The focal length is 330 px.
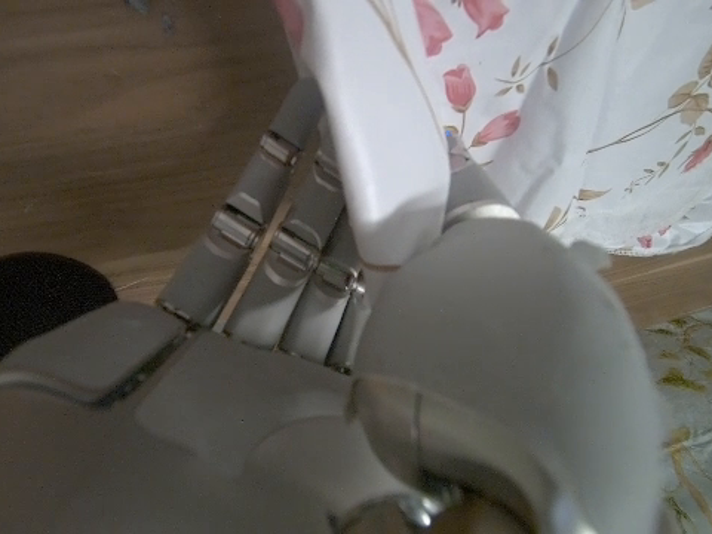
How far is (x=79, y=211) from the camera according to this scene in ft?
0.59

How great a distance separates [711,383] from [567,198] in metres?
0.51

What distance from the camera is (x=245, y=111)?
18.2 centimetres

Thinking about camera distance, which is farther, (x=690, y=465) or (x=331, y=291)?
(x=690, y=465)

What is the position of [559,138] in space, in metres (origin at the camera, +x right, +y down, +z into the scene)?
(0.122, -0.072, 0.218)

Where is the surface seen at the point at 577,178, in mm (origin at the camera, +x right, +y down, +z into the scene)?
(143, -53, 235)

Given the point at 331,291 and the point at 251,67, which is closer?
the point at 331,291

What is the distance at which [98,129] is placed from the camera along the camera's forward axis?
0.530 ft

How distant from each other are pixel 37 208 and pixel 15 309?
54 mm

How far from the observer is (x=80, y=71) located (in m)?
0.15

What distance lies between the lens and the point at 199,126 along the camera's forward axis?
0.18 metres

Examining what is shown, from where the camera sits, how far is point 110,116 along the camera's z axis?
160 mm

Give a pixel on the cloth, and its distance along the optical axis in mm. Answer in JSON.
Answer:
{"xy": [561, 111], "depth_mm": 211}

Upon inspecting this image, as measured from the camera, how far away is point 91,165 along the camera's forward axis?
170mm

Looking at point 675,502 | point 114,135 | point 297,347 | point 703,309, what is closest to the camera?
point 297,347

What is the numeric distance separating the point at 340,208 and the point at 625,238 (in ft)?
0.94

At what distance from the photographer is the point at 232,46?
0.16 m
